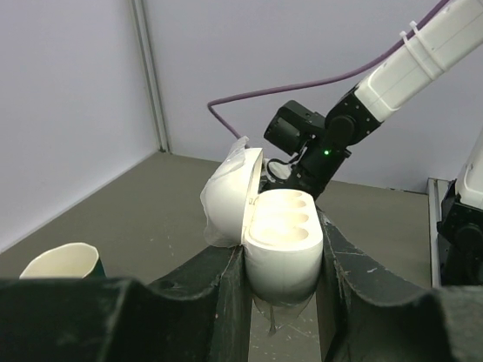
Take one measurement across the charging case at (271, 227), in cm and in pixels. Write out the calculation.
True size: about 4.5 cm
Endpoints: (236, 169), (312, 293)
Size in the image = sqrt((312 - 236)^2 + (293 - 169)^2) = 145 px
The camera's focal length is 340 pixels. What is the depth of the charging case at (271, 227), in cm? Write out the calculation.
Depth = focal length * true size / size in the image = 340 * 4.5 / 145 = 10.6 cm
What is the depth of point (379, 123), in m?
0.432
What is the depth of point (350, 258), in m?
0.094
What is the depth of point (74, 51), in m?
0.692
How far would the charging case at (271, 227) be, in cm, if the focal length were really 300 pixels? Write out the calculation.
Depth = focal length * true size / size in the image = 300 * 4.5 / 145 = 9.3 cm
